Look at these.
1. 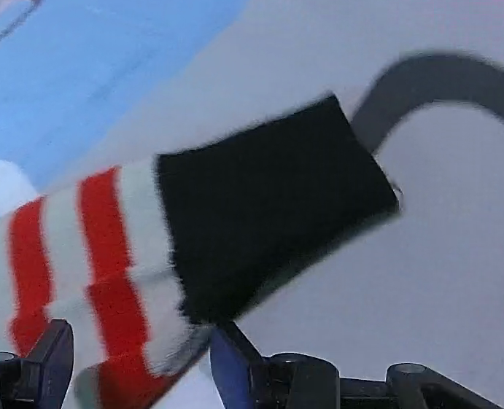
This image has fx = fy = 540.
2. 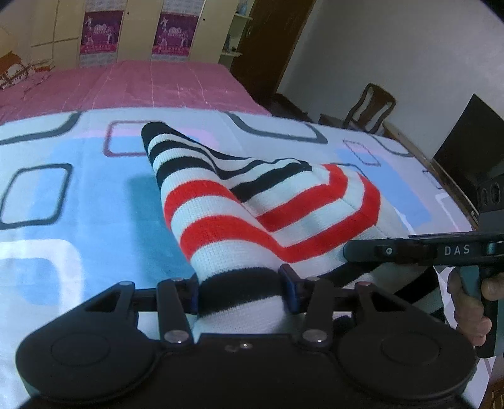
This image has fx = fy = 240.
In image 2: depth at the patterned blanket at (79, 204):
21.7 cm.
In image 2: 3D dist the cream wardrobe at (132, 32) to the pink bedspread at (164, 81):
115.7 cm.
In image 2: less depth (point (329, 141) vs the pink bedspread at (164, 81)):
Point (329, 141).
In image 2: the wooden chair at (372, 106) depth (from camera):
195.2 cm.
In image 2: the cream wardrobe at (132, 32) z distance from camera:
146.1 cm.
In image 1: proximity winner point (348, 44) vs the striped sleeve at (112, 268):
The striped sleeve at (112, 268).
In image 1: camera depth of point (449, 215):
17.0 cm.
